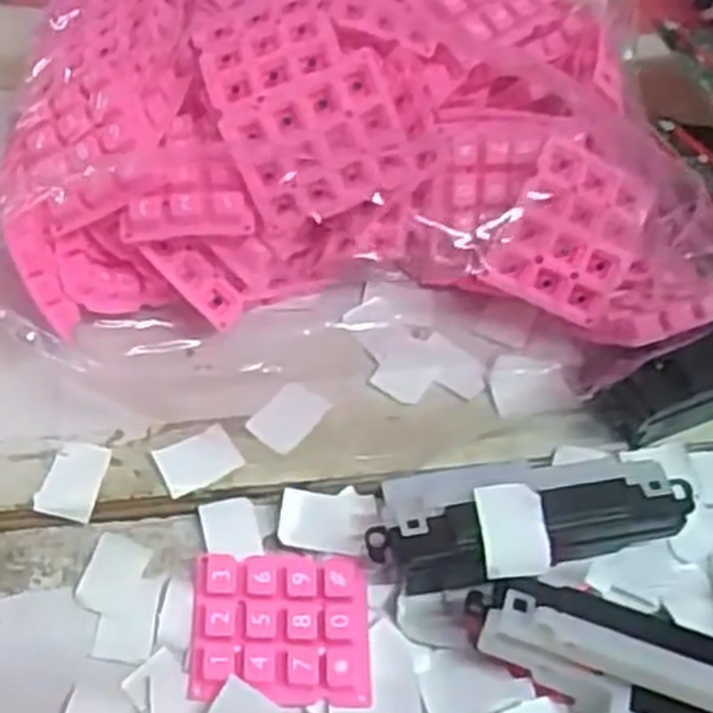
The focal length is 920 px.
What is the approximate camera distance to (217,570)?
31.7 cm

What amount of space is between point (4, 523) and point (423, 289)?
19.6cm

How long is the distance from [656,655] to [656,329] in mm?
129

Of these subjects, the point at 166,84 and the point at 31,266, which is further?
the point at 166,84

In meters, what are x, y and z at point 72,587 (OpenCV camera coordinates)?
(-0.102, 0.083, 0.318)

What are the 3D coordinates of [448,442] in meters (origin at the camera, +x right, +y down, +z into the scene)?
(0.033, 0.033, 0.359)

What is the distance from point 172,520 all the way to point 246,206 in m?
0.121

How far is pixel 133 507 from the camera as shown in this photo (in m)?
0.330

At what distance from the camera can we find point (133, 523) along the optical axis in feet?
1.101

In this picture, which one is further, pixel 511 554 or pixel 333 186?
pixel 333 186

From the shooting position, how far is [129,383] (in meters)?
0.350

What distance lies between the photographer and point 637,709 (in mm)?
292

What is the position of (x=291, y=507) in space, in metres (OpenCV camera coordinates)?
(-0.024, 0.055, 0.335)

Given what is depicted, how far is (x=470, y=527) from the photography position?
311 mm

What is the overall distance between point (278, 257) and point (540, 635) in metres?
0.170

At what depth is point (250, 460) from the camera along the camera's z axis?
34.2cm

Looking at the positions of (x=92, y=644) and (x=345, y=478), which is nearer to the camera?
(x=92, y=644)

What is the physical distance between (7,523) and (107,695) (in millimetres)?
71

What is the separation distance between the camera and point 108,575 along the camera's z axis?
12.67 inches

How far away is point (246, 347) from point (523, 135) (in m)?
0.135

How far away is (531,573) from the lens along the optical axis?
309mm
